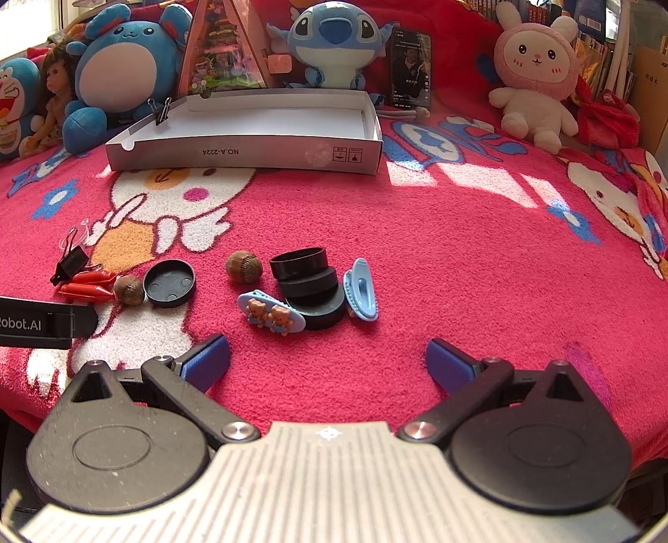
farther object (the surface at (272, 400) | the surface at (553, 97)):
surface at (553, 97)
depth at the surface at (288, 109) (mm):
423
nearer the camera, the surface at (195, 80) or the surface at (274, 139):
surface at (274, 139)
estimated depth of the surface at (452, 34) (mm):
419
est. distance the surface at (288, 109) to the surface at (501, 156) (mm):
313
distance the surface at (553, 97) to the surface at (452, 34) (mm):
213
lens-to-surface at (501, 156) distance (mm):
353
